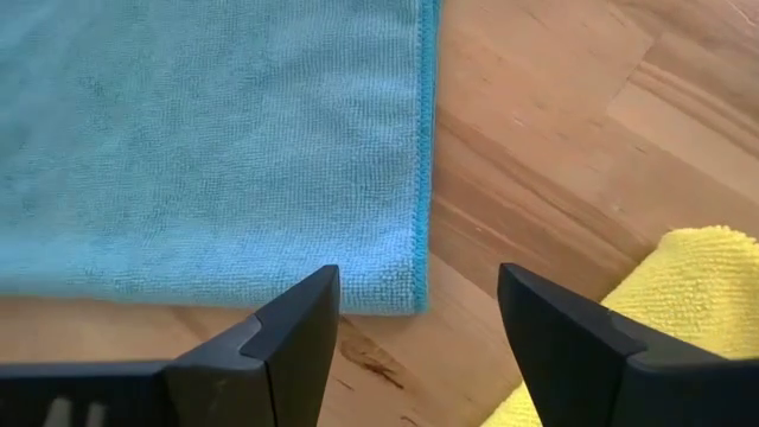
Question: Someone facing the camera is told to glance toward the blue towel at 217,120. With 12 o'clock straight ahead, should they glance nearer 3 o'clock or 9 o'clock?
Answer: 3 o'clock.

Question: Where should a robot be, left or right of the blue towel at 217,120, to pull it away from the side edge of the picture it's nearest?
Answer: Right.

